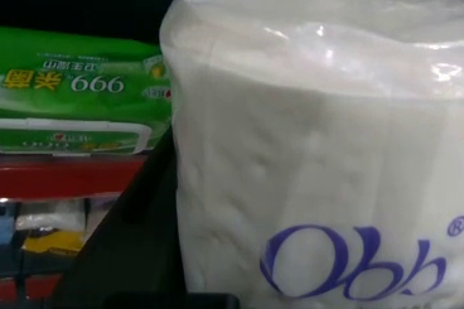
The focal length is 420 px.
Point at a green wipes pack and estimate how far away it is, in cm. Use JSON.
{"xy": [19, 91], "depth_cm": 27.9}
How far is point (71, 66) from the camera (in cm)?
30.4
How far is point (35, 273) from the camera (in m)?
0.673
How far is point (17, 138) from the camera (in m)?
0.305
